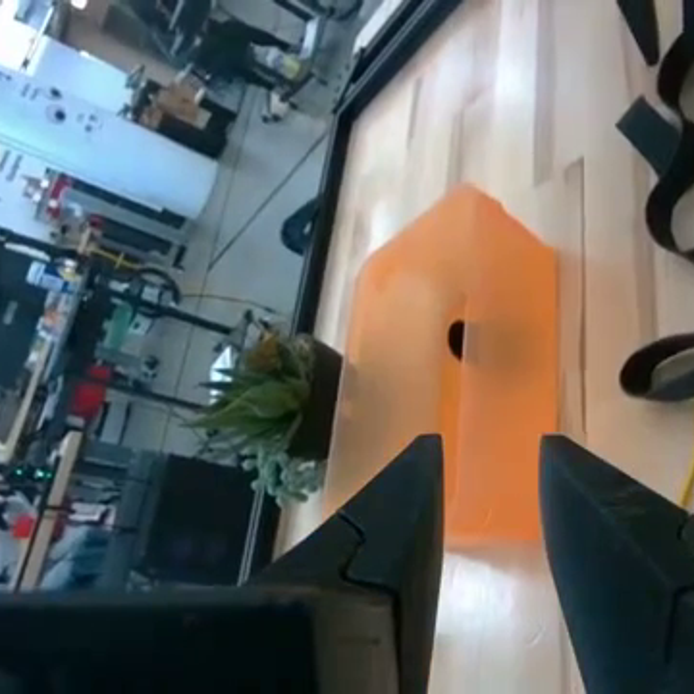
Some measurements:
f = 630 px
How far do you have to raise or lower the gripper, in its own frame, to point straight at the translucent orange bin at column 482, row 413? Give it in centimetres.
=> 6.7 cm down
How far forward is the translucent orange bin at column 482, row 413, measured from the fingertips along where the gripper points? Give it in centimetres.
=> 16.1 cm
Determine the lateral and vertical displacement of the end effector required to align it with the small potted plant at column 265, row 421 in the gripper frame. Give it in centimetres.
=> 12.9 cm left, then 13.6 cm down
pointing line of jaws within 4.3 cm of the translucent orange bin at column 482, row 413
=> No
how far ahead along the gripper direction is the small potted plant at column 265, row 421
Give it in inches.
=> 11.5 in
